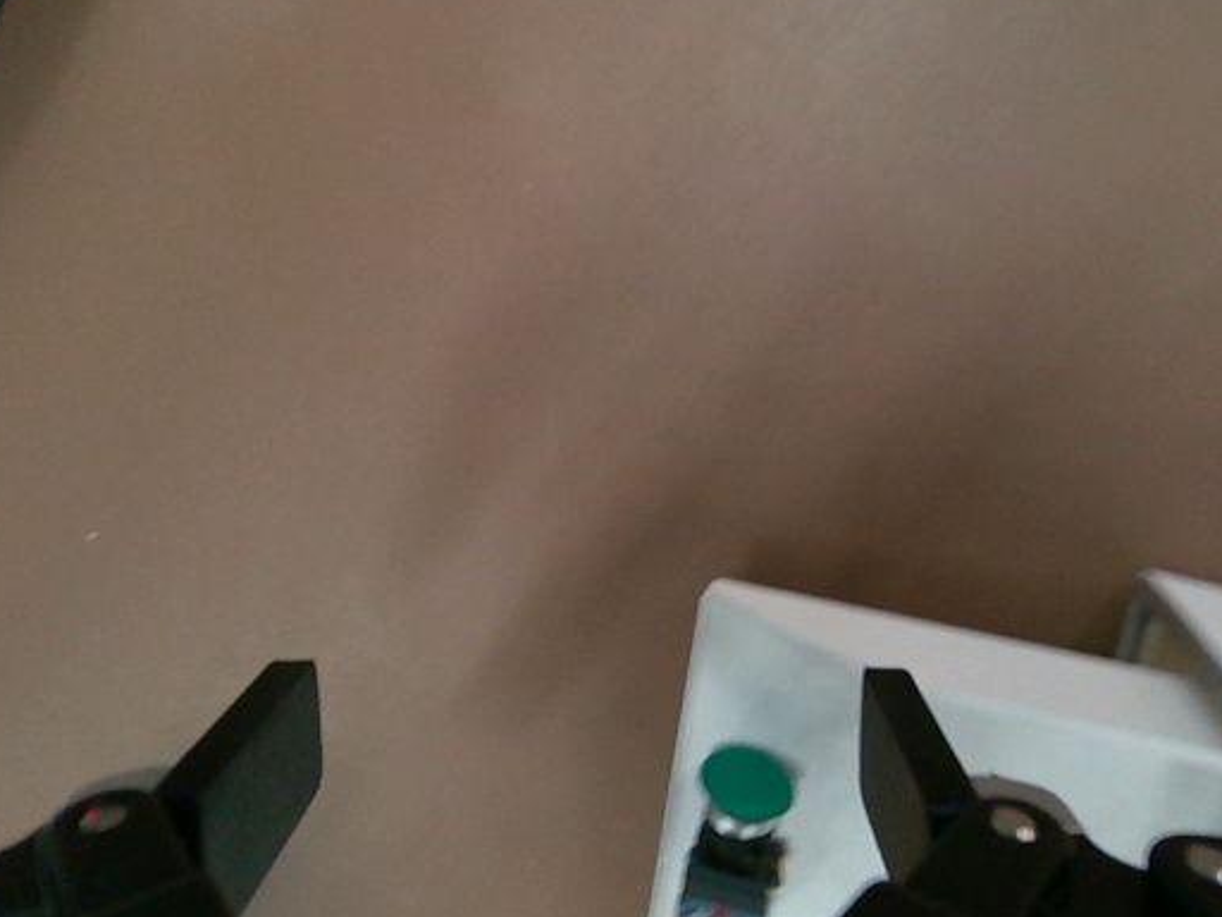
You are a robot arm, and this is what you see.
how far away is the drawer from the camera in this shot
Use cm. approximately 30.5 centimetres
Teleop here, how wide is the button so I can set the jaws, in cm? approximately 3.9 centimetres
Could you tell me how far apart the button at (743, 801) and the drawer at (974, 693) really are, in cm? approximately 12.1 centimetres
